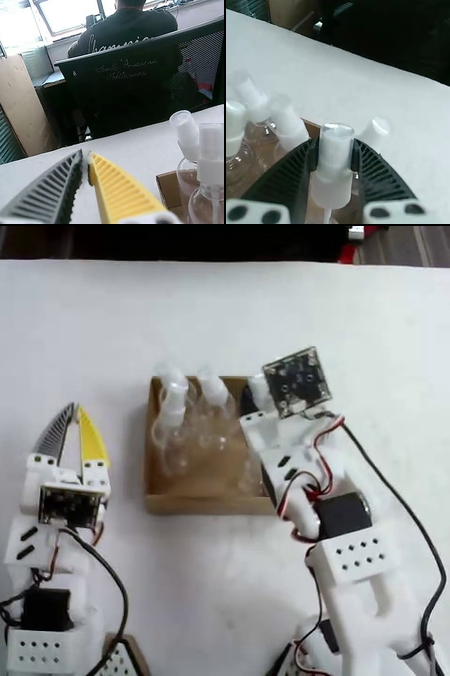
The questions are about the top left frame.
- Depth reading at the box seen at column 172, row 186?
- 26.3 centimeters
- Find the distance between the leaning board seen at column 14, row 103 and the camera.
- 106.7 centimeters
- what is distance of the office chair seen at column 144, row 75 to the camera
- 57.0 centimeters
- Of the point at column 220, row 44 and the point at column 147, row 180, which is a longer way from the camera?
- the point at column 220, row 44
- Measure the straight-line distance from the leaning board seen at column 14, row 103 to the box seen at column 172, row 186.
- 100.0 centimeters
